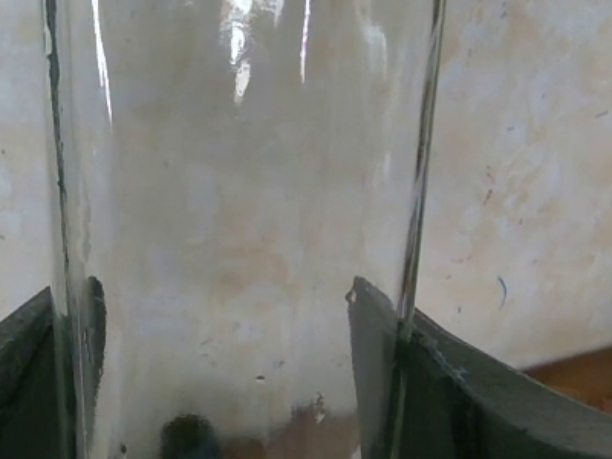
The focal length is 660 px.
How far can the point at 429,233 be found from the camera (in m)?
0.337

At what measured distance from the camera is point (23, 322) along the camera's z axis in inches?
4.34

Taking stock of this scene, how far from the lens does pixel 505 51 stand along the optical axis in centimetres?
31.2

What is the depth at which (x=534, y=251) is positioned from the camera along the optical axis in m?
0.371

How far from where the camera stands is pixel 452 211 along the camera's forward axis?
33.8 cm

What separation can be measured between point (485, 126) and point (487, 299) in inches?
3.92

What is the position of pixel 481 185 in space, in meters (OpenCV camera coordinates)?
(0.086, -0.022, 0.339)

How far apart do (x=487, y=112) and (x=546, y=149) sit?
0.147 ft

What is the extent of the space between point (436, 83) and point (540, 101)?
0.202ft

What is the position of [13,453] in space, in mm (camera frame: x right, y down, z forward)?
(-43, 33, 93)

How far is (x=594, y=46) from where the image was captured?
330 millimetres

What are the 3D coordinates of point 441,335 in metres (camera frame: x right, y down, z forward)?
(0.022, 0.017, 0.110)

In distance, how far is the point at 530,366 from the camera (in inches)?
16.01

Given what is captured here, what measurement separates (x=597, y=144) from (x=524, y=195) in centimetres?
4.8

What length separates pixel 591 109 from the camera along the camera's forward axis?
0.345 m

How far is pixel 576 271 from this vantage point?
0.390 metres

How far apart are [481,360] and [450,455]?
1.6 cm

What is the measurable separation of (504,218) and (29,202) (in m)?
0.233
